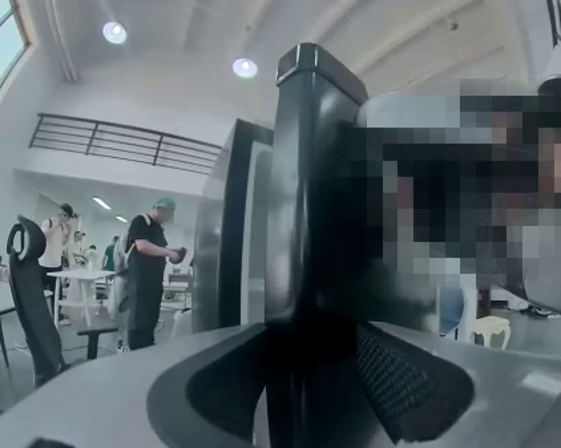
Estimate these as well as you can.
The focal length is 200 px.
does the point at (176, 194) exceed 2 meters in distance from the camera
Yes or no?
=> yes
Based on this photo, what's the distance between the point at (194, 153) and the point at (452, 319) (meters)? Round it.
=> 5.1 meters
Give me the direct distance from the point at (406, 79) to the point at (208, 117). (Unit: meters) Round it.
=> 5.1 meters
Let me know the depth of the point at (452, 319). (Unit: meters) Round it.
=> 1.4 meters
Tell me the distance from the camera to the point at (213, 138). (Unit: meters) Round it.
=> 4.4 meters
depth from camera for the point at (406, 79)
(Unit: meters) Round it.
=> 3.9 meters
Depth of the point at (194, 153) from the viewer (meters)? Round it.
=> 4.2 meters
